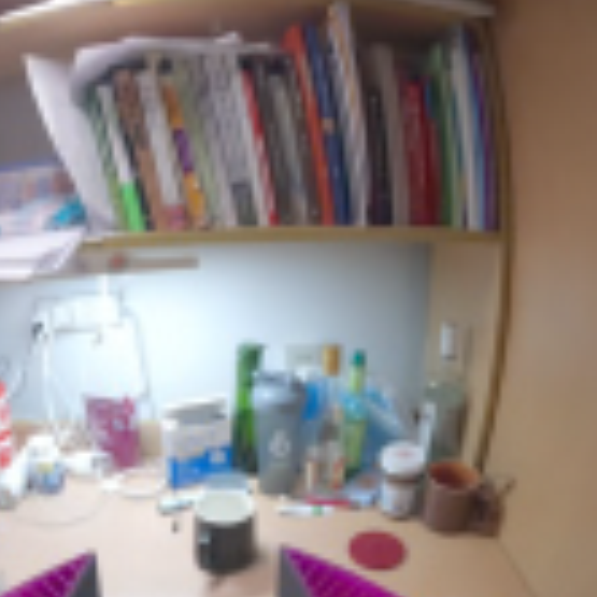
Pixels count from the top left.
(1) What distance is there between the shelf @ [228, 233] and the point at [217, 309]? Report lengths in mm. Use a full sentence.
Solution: Measured point to point, the shelf @ [228, 233] and the point at [217, 309] are 434 millimetres apart.
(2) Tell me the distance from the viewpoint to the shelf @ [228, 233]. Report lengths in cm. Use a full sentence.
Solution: In camera coordinates, the shelf @ [228, 233] has a depth of 62.1 centimetres.
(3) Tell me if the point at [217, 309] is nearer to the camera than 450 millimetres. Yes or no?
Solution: No.
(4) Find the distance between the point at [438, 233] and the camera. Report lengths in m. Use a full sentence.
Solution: Looking through the camera, the point at [438, 233] is about 0.675 metres away.
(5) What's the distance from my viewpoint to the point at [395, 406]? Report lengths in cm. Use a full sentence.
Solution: In this image, the depth of the point at [395, 406] is roughly 83.9 centimetres.
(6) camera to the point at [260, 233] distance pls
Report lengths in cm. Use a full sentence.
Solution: The point at [260, 233] lies at roughly 63.1 centimetres from the camera.
